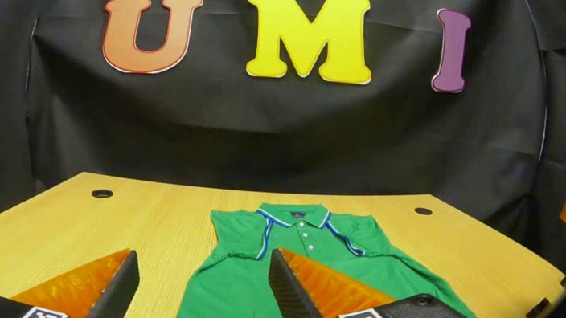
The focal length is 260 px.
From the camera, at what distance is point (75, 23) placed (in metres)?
0.493

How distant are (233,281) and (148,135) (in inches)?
20.97

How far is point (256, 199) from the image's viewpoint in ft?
2.089

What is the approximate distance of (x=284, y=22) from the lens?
615mm

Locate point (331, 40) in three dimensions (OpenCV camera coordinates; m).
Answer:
(0.156, -0.355, 0.636)

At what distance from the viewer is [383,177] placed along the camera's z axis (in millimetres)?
774

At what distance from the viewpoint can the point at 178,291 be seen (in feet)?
0.930

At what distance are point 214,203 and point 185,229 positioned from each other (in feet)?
0.468

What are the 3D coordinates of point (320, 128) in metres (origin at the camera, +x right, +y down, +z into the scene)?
(0.105, -0.090, 0.700)

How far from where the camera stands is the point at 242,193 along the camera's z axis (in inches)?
26.27

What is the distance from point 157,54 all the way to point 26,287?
0.696 m

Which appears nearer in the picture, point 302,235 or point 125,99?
point 302,235

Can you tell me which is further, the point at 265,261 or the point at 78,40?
the point at 78,40

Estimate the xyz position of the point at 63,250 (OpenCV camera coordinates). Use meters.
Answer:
(-0.322, 0.180, 0.269)

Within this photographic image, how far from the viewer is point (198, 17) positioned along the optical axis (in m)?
0.595

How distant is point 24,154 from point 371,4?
127.1 cm

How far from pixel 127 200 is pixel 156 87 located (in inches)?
13.96

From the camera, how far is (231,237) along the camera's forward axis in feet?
1.429

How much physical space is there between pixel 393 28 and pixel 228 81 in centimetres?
53.3

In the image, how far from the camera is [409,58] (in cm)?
65.1
